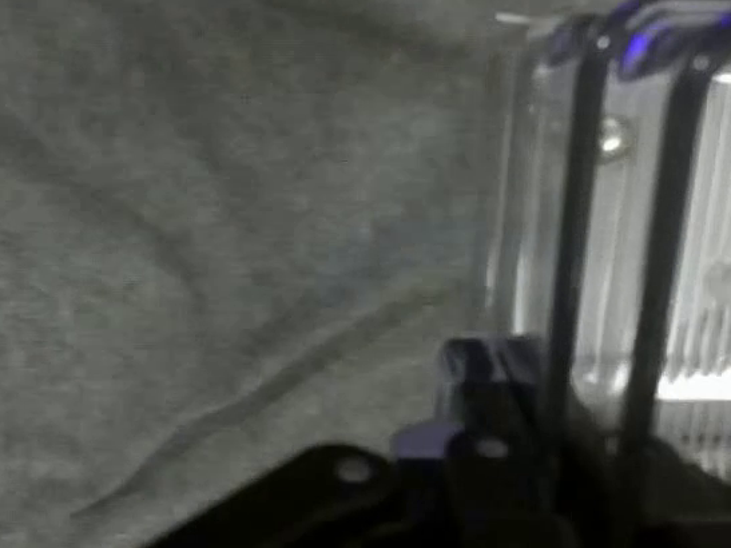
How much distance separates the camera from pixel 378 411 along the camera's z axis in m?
0.340

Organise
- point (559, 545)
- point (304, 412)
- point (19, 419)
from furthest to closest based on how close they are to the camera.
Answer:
point (304, 412)
point (19, 419)
point (559, 545)

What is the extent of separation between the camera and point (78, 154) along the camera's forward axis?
284mm

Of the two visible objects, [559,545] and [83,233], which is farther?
[83,233]

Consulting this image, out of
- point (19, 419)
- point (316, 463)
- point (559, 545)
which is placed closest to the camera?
point (559, 545)

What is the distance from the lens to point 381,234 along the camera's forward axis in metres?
0.321

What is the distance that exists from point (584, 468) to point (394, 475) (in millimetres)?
28

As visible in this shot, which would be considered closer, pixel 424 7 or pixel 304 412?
pixel 424 7

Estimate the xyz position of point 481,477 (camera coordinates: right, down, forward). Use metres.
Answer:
(0.014, 0.025, 0.119)

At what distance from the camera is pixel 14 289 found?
0.290 meters

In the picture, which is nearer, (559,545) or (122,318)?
(559,545)

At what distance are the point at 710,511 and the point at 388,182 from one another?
0.701ft

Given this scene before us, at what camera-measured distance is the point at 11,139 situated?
0.278 metres

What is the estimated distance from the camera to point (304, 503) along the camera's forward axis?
112 mm

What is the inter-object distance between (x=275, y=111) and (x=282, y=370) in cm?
8.5

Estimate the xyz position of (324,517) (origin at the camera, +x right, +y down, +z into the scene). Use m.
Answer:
(-0.005, 0.027, 0.109)

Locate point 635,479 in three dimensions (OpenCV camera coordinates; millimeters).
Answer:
(33, 25, 121)

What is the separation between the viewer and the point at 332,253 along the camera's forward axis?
0.317m

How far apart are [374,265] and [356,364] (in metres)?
0.035

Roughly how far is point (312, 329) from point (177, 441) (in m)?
0.058

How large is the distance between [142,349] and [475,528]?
0.221 meters

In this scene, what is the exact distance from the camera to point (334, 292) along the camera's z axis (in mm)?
322

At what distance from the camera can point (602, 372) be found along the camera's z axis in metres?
0.139
